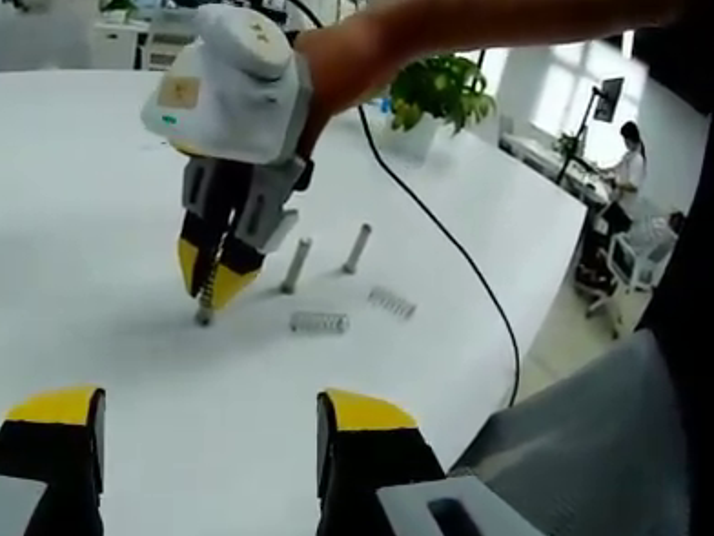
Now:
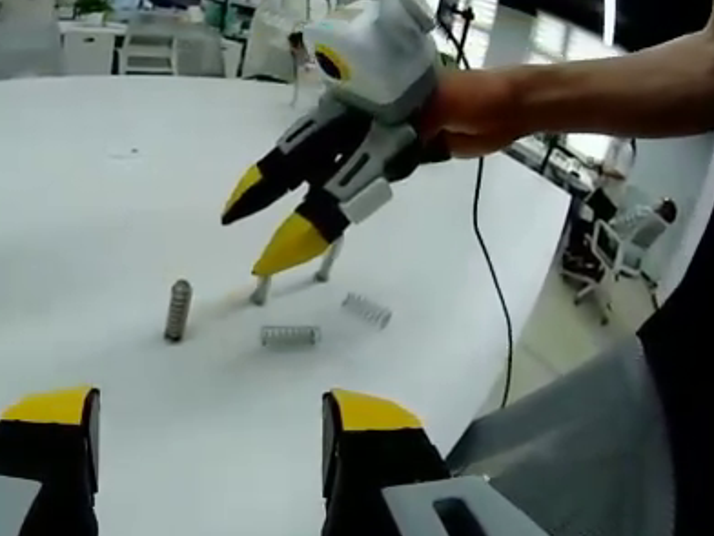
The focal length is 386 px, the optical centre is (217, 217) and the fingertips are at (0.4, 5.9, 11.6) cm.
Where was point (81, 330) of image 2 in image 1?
[102, 315]
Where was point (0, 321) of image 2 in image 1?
[20, 306]
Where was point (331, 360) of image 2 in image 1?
[357, 347]
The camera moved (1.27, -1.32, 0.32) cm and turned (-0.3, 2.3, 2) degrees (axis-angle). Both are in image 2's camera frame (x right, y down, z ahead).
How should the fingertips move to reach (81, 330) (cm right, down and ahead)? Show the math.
Match in image 1: (102, 315)
Lens distortion: too large to triangulate
Depth: about 28.8 cm
Right of the camera: about -11.0 cm
Down from the camera: about 9.1 cm
Offset = (right, down, depth) - fingertips = (-11.0, 9.1, 28.8) - (0.4, 5.9, 11.6) = (-11.4, 3.2, 17.2) cm
Is that point where the fingertips would close? no
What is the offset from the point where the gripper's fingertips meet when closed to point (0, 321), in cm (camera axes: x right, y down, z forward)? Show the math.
Match in image 1: (20, 306)
Lens distortion: too large to triangulate
Depth: about 27.4 cm
Right of the camera: about -17.8 cm
Down from the camera: about 8.6 cm
Offset = (right, down, depth) - fingertips = (-17.8, 8.6, 27.4) - (0.4, 5.9, 11.6) = (-18.2, 2.7, 15.8) cm
Is that point where the fingertips would close? no
